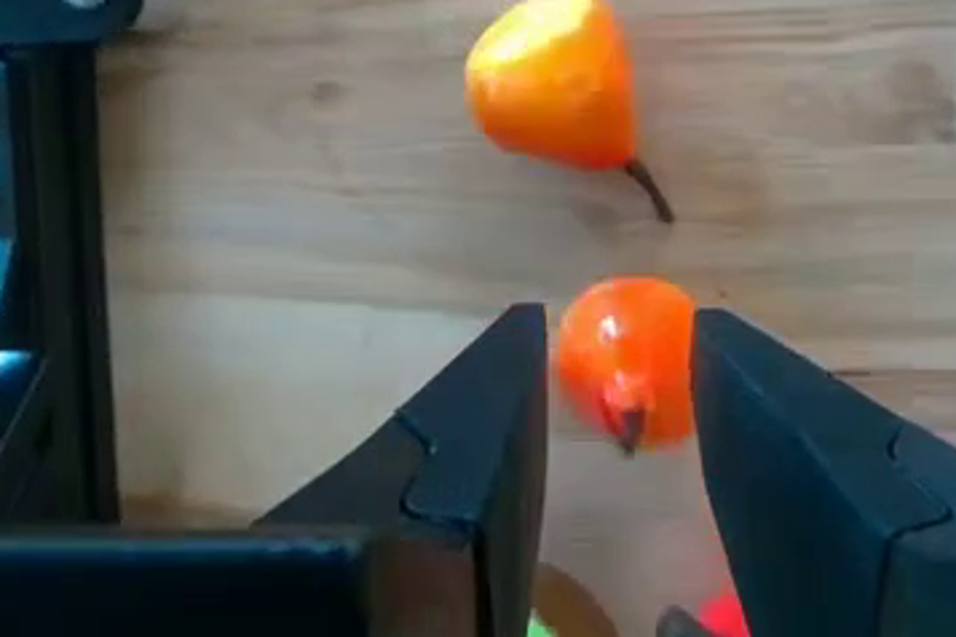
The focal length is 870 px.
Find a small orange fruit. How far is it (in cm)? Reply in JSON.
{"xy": [622, 357], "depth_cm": 15.6}
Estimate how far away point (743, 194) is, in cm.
17.3
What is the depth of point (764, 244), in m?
0.17
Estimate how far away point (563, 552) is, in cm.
18.3
